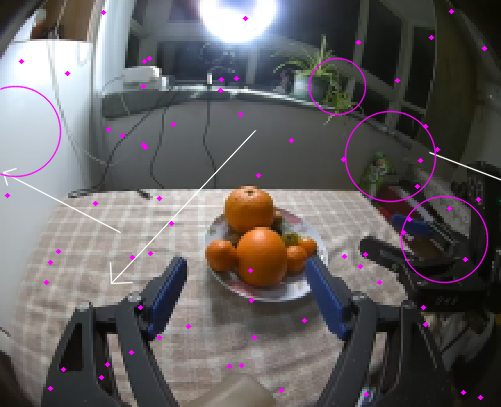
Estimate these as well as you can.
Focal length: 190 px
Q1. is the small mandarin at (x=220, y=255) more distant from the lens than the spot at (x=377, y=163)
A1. No.

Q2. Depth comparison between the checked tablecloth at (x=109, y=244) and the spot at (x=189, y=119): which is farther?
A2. Of the checked tablecloth at (x=109, y=244) and the spot at (x=189, y=119), the one farther from the camera is the spot at (x=189, y=119).

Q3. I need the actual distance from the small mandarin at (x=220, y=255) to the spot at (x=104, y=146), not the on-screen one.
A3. The actual distance between the small mandarin at (x=220, y=255) and the spot at (x=104, y=146) is close to 0.598 meters.

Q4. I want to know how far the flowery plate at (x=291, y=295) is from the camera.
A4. The z-distance from the camera to the flowery plate at (x=291, y=295) is 0.211 meters.

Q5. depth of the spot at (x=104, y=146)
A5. The depth of the spot at (x=104, y=146) is 0.494 meters.

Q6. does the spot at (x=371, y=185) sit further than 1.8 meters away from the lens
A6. No.

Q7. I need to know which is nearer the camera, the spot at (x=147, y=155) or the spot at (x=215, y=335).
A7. Comparing the spot at (x=147, y=155) and the spot at (x=215, y=335), the smaller distance from the camera belongs to the spot at (x=215, y=335).

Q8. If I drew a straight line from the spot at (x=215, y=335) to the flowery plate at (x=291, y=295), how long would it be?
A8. Measured in 3D, the distance from the spot at (x=215, y=335) to the flowery plate at (x=291, y=295) is 0.102 meters.

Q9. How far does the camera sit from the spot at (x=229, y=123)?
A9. The distance from the camera to the spot at (x=229, y=123) is 0.576 meters.

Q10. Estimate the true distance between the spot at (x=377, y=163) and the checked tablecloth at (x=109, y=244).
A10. The actual distance between the spot at (x=377, y=163) and the checked tablecloth at (x=109, y=244) is close to 1.058 meters.

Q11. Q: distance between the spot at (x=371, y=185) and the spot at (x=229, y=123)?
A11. The spot at (x=229, y=123) lies at a distance from the spot at (x=371, y=185) of about 0.750 meters.

